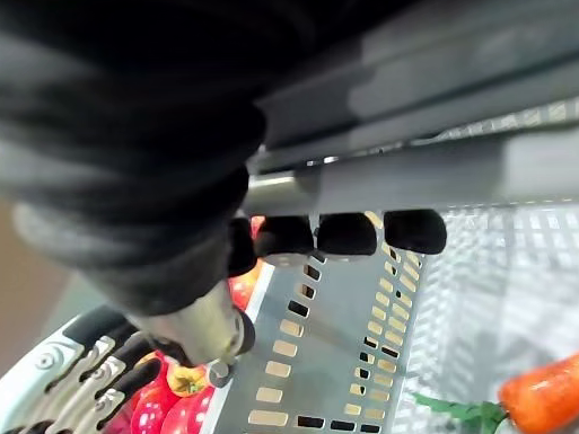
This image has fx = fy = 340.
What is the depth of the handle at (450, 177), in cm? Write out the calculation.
True size ~ 1.3 cm
Opposite edges: (447, 142), (454, 206)
Size in the image = sqrt((454 - 447)**2 + (206 - 142)**2) = 64 px
Distance = focal length * true size / size in the image = 340 * 1.3 / 64 = 6.9 cm
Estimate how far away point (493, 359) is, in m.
0.27
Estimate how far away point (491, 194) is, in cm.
6.6
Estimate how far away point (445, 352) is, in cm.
28.9
